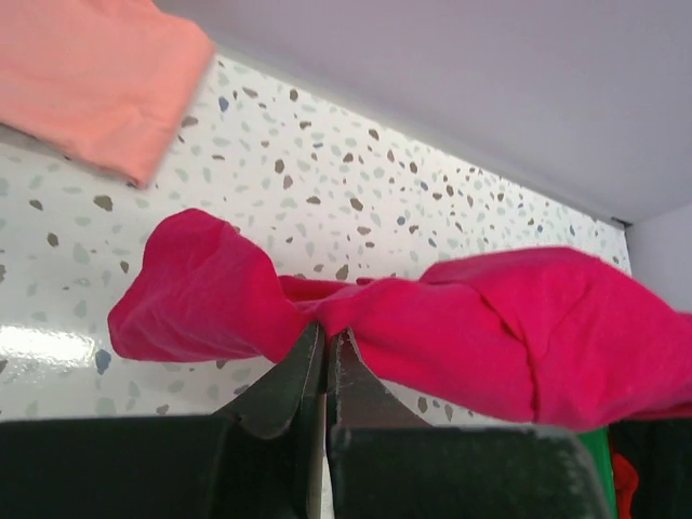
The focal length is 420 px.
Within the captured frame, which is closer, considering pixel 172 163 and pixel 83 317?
pixel 83 317

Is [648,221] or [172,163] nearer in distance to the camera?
[172,163]

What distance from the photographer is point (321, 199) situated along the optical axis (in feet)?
1.784

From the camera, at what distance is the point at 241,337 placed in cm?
16.9

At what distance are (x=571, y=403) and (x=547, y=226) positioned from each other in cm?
61.9

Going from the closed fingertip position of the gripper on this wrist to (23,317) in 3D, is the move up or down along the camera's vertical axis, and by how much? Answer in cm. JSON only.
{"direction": "down", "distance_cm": 2.3}

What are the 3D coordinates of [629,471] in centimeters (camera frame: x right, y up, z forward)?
(35.3, -26.6, 53.1)

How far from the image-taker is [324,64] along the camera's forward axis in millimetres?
577

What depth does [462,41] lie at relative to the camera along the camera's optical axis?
52.7cm

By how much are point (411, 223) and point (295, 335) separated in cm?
46.8

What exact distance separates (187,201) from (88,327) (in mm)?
161

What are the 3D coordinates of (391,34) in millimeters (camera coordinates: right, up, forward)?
(49, 288, 527)

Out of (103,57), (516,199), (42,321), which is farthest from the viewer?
(516,199)

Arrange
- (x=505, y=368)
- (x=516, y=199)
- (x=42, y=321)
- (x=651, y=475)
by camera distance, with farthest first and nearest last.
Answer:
(x=516, y=199), (x=651, y=475), (x=42, y=321), (x=505, y=368)

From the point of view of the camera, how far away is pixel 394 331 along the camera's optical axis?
0.157 m

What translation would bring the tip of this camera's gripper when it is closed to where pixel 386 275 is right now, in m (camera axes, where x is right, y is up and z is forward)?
(0.052, 0.008, 0.405)

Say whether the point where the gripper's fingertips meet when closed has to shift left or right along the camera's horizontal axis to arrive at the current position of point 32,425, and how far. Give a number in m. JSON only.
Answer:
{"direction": "left", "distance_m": 0.017}

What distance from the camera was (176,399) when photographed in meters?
0.397

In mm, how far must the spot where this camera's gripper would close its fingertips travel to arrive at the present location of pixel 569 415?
127

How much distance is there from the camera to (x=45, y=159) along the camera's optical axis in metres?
0.411

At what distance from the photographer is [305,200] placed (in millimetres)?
532

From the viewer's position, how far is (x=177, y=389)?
39.9 centimetres

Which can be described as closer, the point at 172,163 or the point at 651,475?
the point at 172,163

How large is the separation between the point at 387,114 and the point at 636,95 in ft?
1.143

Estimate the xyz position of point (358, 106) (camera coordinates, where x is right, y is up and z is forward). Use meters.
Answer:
(0.008, 0.232, 0.624)

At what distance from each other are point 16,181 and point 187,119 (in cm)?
18.3
